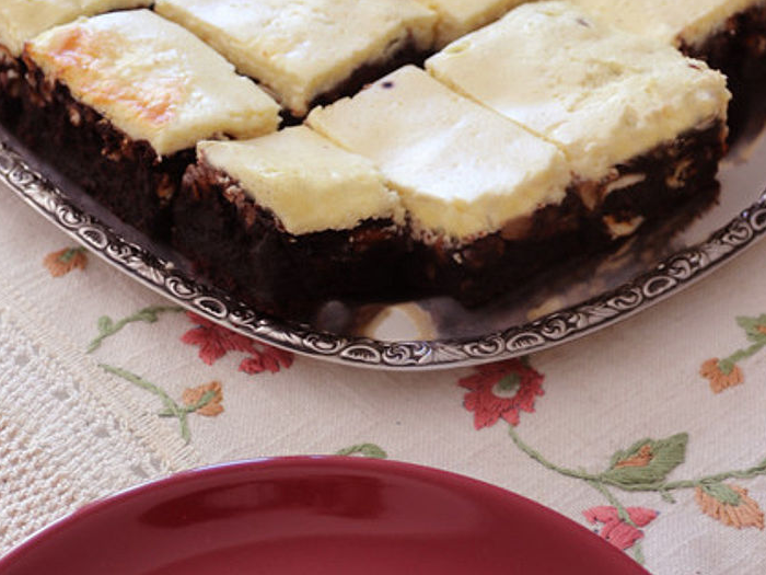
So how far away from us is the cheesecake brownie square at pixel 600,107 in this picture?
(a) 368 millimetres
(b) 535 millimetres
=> a
